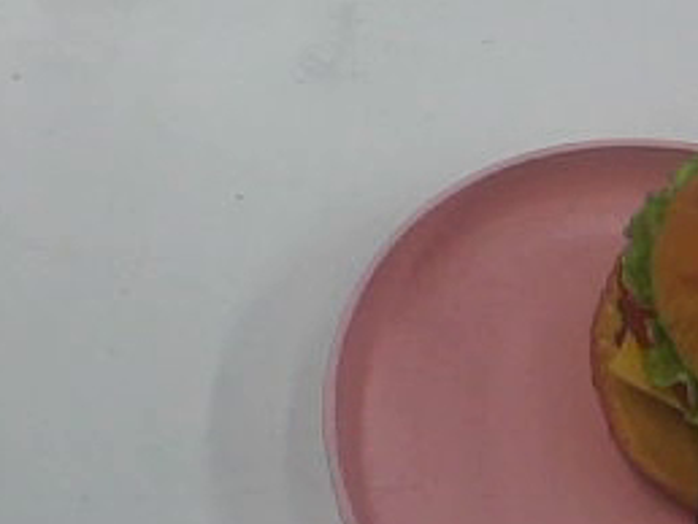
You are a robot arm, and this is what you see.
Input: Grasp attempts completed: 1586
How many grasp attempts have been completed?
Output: A total of 1586 grasp attempts have been completed.
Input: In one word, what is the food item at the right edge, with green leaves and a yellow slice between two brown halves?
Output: Burger
Input: I'm trying to tell which is farther from the camera, pixel (669, 452) or pixel (683, 76). Answer in a sentence.
Output: Pixel (683, 76) is the more distant one.
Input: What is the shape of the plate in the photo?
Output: The plate is round.
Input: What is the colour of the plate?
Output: Pink
